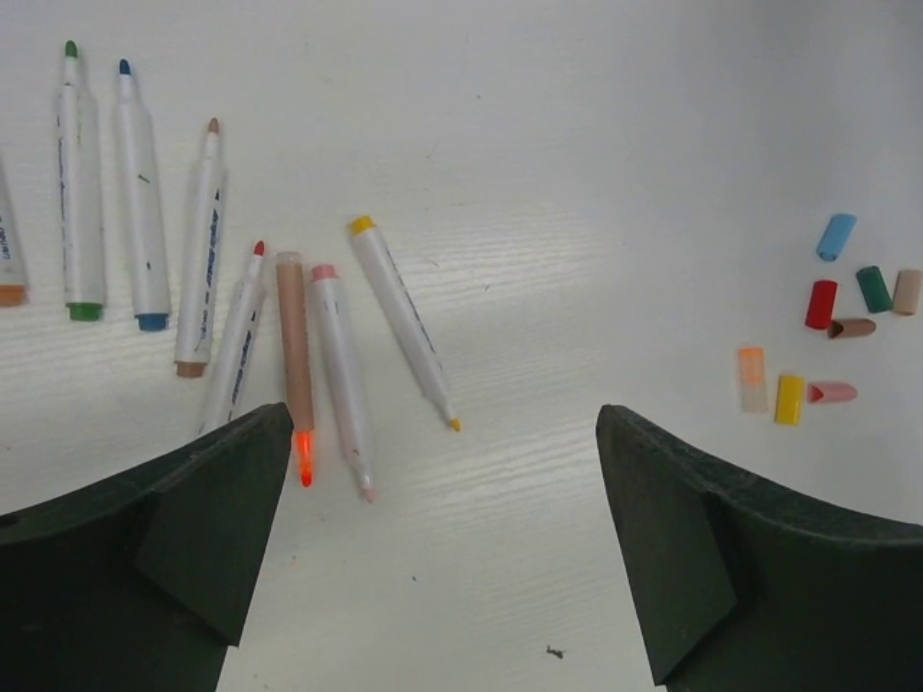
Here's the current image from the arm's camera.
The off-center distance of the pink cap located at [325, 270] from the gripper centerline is 58 mm left.
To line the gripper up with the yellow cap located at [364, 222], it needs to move 41 mm left.
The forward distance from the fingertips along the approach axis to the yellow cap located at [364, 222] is 131 mm.
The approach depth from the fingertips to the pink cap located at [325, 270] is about 110 mm.
